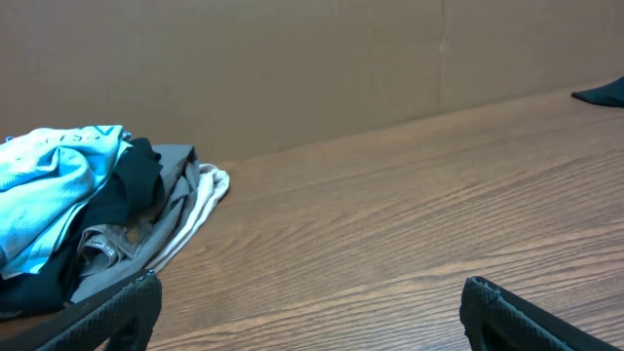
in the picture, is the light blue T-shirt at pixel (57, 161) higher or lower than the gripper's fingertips The light blue T-shirt at pixel (57, 161) is higher in the picture.
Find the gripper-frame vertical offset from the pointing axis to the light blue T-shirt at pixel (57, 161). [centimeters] The up/down offset of the light blue T-shirt at pixel (57, 161) from the tool axis, in the gripper's own frame, is 4.9 centimeters down.
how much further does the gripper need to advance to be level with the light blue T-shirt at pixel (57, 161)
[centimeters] The light blue T-shirt at pixel (57, 161) is 21.0 centimeters ahead.
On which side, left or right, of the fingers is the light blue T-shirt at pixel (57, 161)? My answer: left.
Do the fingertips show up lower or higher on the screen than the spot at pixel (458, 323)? The fingertips are higher in the photo.
